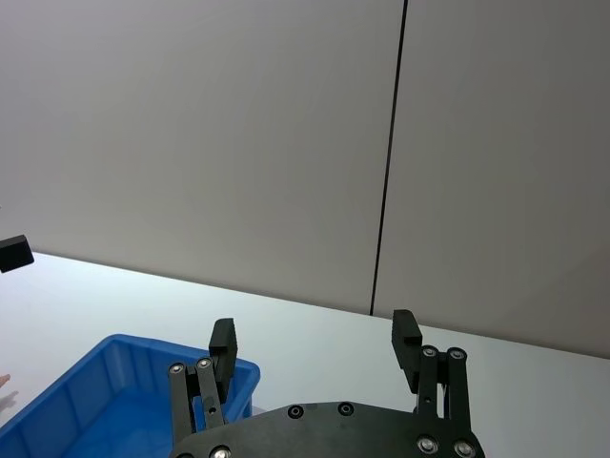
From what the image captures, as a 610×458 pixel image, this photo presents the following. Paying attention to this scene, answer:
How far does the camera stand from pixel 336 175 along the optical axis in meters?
0.516

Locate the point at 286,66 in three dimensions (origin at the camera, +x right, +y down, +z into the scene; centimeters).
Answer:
(-2.2, -21.1, 48.3)

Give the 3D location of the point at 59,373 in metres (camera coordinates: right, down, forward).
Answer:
(-0.296, 0.175, 0.452)

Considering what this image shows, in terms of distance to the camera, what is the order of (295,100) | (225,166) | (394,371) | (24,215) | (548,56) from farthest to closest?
(24,215) → (225,166) → (295,100) → (394,371) → (548,56)

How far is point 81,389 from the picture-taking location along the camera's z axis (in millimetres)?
366

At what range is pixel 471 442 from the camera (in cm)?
10.2

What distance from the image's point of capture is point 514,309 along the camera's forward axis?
1.674 ft

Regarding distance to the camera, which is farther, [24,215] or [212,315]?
[24,215]

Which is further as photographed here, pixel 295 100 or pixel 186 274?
pixel 186 274

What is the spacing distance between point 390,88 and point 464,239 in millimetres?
219

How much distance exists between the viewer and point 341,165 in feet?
1.672

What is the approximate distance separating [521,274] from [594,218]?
0.341 feet

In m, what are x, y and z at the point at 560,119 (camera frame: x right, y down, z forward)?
(0.286, -0.122, 0.413)

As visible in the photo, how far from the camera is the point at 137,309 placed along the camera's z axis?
1.885 ft

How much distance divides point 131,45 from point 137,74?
0.040 m

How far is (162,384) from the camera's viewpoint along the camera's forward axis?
409 millimetres

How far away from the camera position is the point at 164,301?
59.8 cm

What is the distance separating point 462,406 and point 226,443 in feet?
0.266

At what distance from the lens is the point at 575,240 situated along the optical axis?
45.4 cm

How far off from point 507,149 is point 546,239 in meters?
0.125

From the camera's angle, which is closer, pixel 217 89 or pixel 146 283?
pixel 217 89

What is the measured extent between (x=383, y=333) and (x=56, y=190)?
0.618m

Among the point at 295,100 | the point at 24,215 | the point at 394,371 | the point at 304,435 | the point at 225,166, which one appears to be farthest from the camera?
the point at 24,215
